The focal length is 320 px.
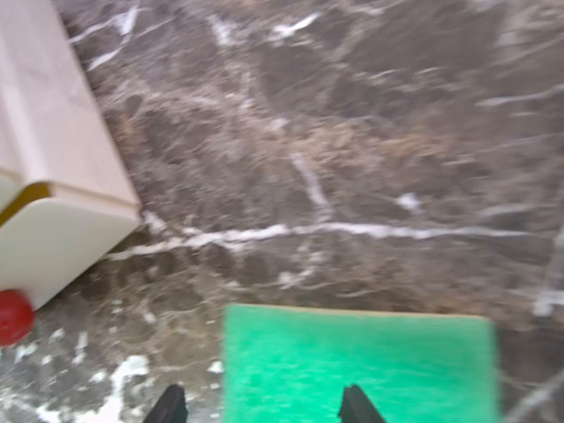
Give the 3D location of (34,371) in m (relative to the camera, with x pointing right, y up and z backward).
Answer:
(-0.181, -0.109, -0.218)

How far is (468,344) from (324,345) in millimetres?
63

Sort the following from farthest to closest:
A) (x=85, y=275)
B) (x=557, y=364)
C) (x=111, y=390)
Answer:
(x=85, y=275)
(x=111, y=390)
(x=557, y=364)

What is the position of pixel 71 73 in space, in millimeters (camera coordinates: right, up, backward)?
(-151, 92, -221)

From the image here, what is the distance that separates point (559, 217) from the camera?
144 mm

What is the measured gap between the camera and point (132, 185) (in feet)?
0.710

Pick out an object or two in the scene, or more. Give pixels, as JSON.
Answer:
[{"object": "green sponge", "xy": [360, 379]}]

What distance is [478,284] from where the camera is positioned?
14.9 cm

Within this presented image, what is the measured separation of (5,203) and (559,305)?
24.2 centimetres

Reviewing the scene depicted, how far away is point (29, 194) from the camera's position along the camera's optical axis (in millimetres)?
139

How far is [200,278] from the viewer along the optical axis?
7.47 inches

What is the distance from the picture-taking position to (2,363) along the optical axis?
22.9 centimetres

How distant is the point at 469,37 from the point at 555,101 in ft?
0.154

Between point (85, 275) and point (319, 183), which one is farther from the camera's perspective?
point (85, 275)

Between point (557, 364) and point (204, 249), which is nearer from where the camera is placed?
point (557, 364)

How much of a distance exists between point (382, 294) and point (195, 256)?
4.24 inches

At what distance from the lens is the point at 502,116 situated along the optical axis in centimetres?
15.7

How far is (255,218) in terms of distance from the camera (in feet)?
0.607
